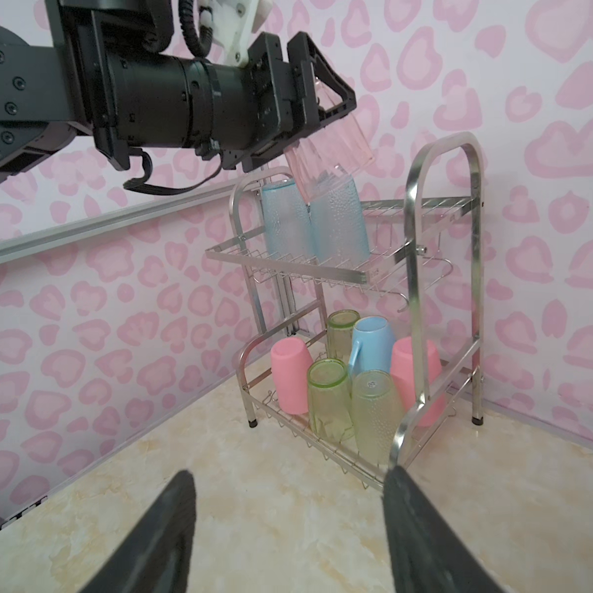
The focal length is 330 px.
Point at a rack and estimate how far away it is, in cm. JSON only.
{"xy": [405, 254], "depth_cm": 32.5}
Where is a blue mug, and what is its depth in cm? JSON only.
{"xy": [372, 338], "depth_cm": 53.1}
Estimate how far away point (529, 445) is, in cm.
47.8
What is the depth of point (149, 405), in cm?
76.1
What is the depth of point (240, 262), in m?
0.433
